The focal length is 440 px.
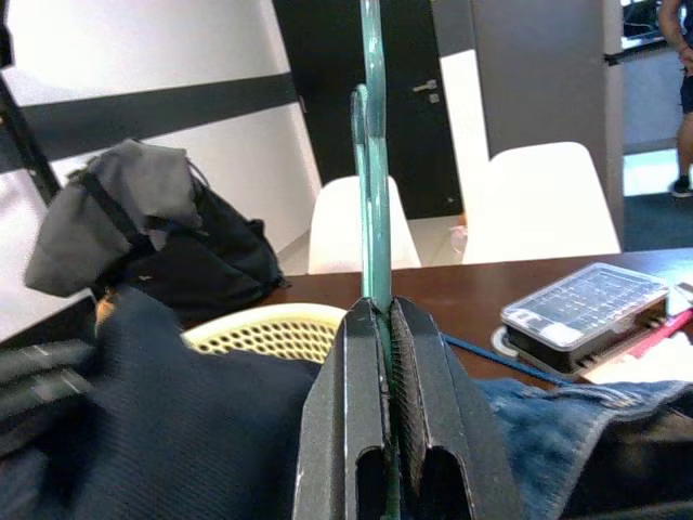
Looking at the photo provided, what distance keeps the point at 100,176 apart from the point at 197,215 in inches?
6.72

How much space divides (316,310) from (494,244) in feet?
2.547

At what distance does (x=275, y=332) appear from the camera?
46.9cm

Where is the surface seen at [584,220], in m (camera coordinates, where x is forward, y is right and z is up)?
(0.982, 0.543, 0.073)

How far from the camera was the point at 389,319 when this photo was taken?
0.102 metres

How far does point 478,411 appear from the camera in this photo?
72 millimetres

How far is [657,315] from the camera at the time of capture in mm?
484

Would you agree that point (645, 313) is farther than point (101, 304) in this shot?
No

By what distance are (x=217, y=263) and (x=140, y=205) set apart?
0.148 meters

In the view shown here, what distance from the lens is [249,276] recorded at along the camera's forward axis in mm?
775

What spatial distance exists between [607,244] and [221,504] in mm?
1058

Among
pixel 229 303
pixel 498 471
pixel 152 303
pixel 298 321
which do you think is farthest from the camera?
pixel 229 303

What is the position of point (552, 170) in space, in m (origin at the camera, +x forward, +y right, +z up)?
(1.085, 0.521, 0.205)

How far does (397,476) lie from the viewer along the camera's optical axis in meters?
0.071

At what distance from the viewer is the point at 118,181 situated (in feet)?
2.245

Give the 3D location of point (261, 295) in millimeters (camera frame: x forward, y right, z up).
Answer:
(800, -150, -77)

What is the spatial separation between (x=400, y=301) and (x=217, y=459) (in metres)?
0.060

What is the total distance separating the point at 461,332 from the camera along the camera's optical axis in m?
0.538

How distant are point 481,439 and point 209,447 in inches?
2.82

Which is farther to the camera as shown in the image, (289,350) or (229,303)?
(229,303)

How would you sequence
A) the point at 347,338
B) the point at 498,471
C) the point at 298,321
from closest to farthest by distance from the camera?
the point at 498,471, the point at 347,338, the point at 298,321

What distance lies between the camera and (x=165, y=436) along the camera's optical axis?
0.366 ft
